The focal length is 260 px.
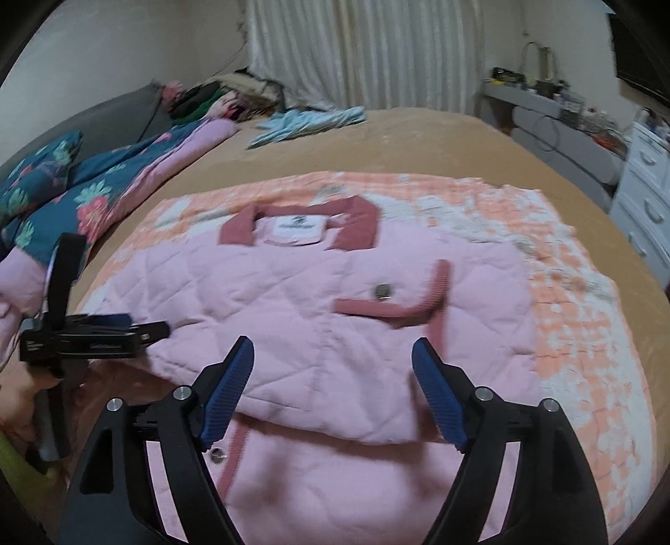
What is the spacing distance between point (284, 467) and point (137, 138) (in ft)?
6.57

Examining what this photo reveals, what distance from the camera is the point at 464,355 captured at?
17.2 centimetres

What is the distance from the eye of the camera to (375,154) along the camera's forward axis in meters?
0.64

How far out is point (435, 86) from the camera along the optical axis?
1846 mm

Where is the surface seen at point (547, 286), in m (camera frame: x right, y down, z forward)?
(0.280, 0.015, 0.248)

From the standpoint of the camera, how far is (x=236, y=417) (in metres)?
0.18

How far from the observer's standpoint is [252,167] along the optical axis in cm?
68.9

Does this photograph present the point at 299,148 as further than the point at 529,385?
Yes

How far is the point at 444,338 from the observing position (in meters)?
0.18

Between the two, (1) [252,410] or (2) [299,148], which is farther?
(2) [299,148]

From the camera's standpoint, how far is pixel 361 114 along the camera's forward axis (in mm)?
1041

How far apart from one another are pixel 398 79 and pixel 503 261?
2.51 m

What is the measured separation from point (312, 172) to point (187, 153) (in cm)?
70.7

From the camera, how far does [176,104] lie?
4.695 ft

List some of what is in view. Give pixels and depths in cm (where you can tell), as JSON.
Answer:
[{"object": "light blue garment", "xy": [306, 120], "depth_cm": 92.2}, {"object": "tan bed", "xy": [440, 138], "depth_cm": 72.8}, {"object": "cluttered grey shelf", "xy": [545, 105]}]

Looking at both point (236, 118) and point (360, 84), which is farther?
point (360, 84)

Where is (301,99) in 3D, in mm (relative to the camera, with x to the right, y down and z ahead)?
(-310, -1739, 2106)

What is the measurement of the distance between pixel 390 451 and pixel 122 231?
0.82m
